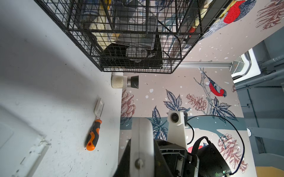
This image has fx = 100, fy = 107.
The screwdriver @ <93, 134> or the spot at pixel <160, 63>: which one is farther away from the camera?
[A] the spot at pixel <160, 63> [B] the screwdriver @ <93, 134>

A

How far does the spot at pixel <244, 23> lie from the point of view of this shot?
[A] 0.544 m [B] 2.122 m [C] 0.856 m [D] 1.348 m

A

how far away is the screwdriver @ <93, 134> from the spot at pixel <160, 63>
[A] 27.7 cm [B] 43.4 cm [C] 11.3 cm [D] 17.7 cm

A

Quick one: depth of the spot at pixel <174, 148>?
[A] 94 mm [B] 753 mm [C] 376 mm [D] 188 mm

D

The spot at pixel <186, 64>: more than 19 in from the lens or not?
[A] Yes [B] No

A

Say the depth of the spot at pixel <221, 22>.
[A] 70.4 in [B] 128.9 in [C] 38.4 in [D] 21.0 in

D

